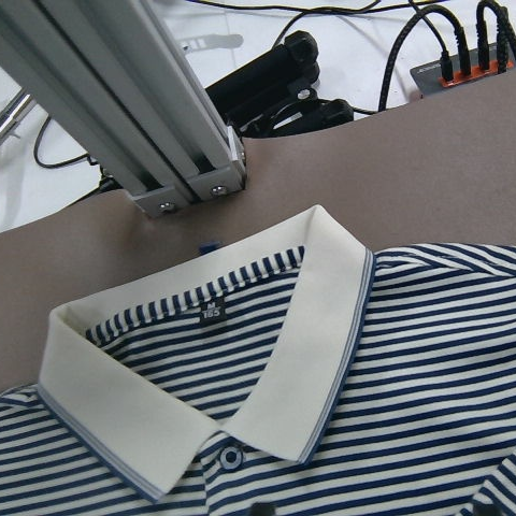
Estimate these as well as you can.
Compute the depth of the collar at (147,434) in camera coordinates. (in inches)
In this image, the depth of the collar at (147,434) is roughly 9.5 inches.
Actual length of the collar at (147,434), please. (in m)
In the real world, the longest dimension of the collar at (147,434) is about 0.156 meters.
